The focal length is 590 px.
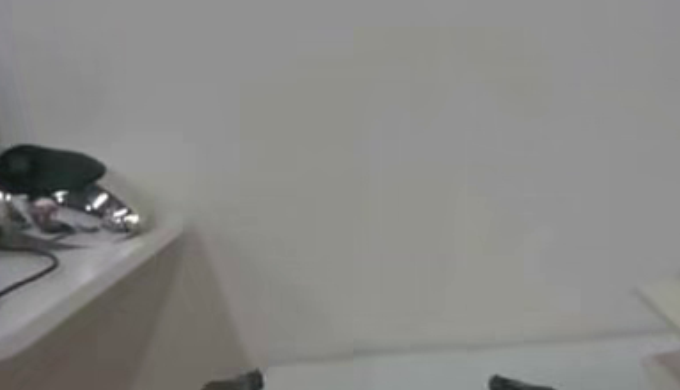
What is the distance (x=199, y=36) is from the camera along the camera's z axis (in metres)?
0.666

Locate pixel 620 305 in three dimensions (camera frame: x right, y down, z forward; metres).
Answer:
(0.332, 0.131, 0.670)

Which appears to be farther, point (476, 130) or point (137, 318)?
point (137, 318)

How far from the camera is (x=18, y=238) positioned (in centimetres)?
64.0

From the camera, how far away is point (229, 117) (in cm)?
68.1

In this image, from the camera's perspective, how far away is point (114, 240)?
2.035ft

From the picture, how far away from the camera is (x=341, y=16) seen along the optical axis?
644 millimetres

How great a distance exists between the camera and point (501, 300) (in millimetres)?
686

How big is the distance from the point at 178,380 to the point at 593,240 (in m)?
0.550

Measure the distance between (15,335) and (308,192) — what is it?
355 millimetres

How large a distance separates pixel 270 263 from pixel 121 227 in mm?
176

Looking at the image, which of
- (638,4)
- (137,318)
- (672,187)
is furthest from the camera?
(137,318)

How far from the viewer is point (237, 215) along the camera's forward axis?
0.704 meters

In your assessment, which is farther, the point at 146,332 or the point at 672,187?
the point at 146,332

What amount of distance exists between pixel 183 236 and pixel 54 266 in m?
0.189

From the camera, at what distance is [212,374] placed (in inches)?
29.60

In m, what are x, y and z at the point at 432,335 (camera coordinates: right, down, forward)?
(0.114, 0.174, 0.705)

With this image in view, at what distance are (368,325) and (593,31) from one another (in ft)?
1.366

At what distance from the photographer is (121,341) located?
75.6cm

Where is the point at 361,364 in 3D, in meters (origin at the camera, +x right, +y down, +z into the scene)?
(0.026, 0.207, 0.698)

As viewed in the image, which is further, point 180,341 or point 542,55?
point 180,341

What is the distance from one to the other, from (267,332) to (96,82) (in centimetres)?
35.9

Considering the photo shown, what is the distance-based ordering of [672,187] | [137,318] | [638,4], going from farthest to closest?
[137,318] → [672,187] → [638,4]
